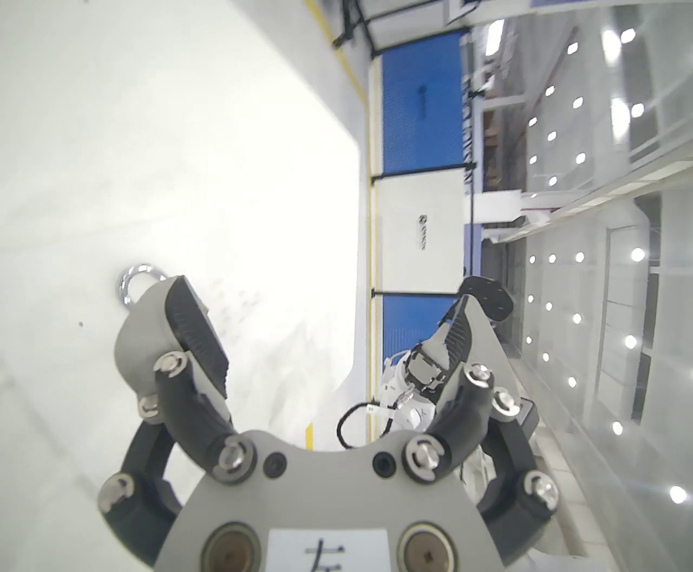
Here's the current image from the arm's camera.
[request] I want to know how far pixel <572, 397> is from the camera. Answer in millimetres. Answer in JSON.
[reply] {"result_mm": 5487}
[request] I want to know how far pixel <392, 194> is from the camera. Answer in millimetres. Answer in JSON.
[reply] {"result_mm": 3385}
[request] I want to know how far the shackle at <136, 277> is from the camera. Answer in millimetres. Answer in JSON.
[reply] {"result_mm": 190}
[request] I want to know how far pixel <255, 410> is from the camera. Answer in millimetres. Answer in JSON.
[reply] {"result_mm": 338}
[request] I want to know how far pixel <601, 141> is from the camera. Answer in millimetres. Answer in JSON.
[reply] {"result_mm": 4193}
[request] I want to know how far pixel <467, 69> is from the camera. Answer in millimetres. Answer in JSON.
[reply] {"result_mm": 2847}
